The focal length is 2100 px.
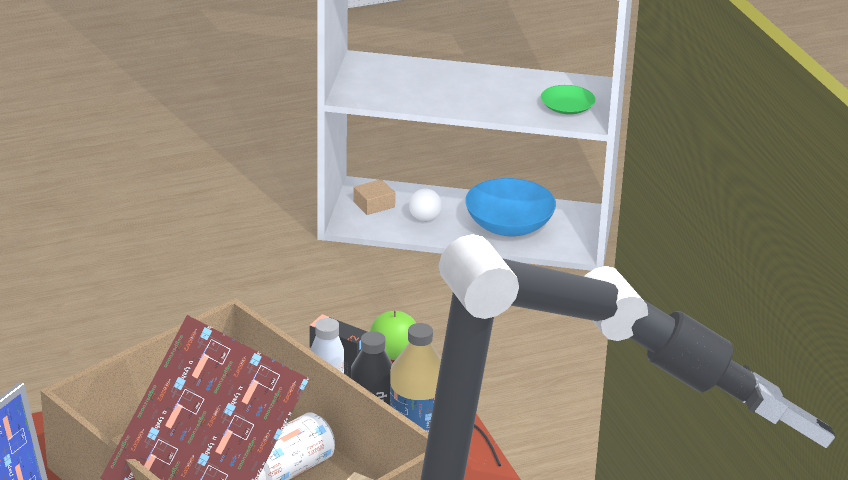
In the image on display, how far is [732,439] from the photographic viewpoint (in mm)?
2711

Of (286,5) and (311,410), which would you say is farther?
(286,5)

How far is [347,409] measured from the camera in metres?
2.59

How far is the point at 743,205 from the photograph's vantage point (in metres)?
2.56

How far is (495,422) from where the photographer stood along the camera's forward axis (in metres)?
3.78

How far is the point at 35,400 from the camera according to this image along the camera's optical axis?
3797 mm

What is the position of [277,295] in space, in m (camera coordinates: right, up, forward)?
(-0.285, -0.108, 4.094)

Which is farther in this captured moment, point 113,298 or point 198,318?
point 113,298

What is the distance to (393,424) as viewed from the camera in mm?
2529

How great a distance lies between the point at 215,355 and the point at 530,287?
20.62 inches

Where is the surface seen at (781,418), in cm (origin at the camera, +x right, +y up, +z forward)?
(39.8, -19.9, 234.1)

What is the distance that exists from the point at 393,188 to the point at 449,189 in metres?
0.12

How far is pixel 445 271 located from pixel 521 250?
2.19 metres

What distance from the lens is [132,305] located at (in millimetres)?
4052

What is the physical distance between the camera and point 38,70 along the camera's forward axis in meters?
4.82

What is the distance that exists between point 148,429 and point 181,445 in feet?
0.14

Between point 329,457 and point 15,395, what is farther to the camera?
point 329,457
